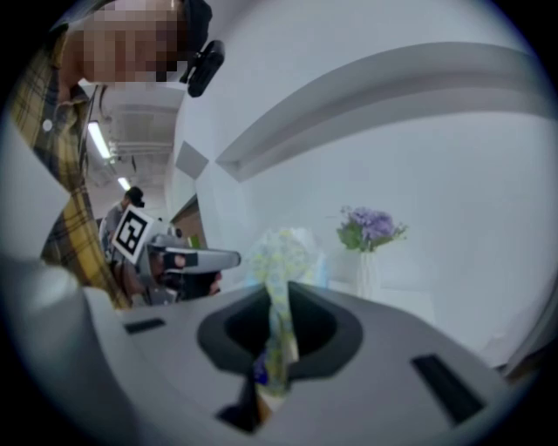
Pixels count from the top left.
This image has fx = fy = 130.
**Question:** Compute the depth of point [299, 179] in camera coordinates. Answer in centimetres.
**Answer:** 56.1

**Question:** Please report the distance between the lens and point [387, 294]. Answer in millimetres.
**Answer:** 338

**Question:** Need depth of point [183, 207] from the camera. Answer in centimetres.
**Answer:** 179.4

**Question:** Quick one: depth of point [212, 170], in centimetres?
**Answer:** 71.2

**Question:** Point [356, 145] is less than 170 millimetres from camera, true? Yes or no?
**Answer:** no

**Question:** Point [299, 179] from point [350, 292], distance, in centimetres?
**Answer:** 50.1

